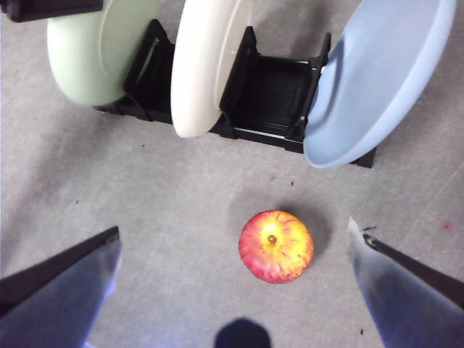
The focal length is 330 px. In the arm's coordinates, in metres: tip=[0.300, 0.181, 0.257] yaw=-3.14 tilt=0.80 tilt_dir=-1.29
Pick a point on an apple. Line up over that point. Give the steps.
Apple: at (275, 246)
Where the gripper would land: (296, 280)
Offset right in the image ≈ -0.012 m
Offset up in the image ≈ 0.026 m
Image right, in the arm's axes = (cos(yaw), sin(yaw)) = (cos(-3.14), sin(-3.14)) = (-1.000, -0.002)
Image up, in the arm's axes = (-sin(yaw), cos(yaw)) = (0.002, -1.000)
Move = offset right * image right + offset up * image up = -0.012 * (-1.000, -0.002) + 0.026 * (0.002, -1.000) = (0.012, -0.026) m
Target = tip + move = (0.300, 0.181) + (0.012, -0.026) = (0.312, 0.155) m
Distance to move = sqrt(0.012^2 + (-0.026)^2) = 0.029 m
Lined up already (within 0.02 m)? 0.029 >= 0.02, so no
